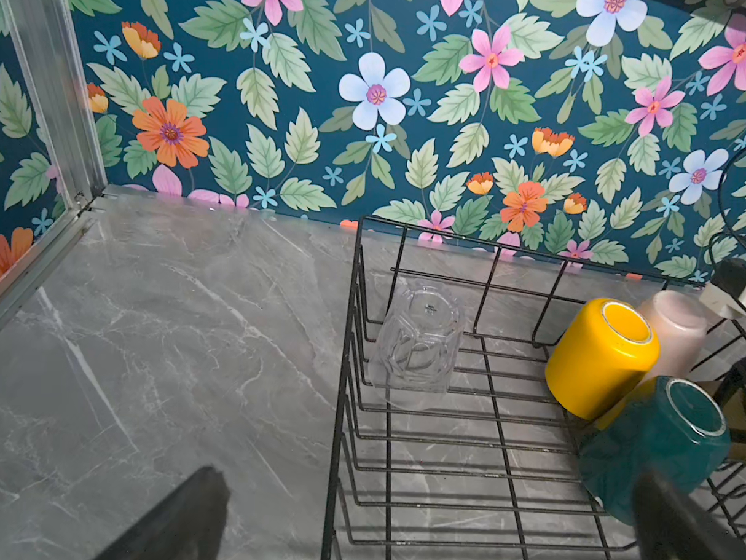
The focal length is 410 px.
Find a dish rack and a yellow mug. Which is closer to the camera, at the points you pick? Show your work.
Dish rack: pixel (464, 518), depth ≈ 35.2 cm
Yellow mug: pixel (603, 356), depth ≈ 38.8 cm
Compare the depths: 35.2 < 38.8
Closer to the camera: dish rack
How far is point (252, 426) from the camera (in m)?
0.361
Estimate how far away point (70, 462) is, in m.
0.308
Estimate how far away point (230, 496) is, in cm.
31.9
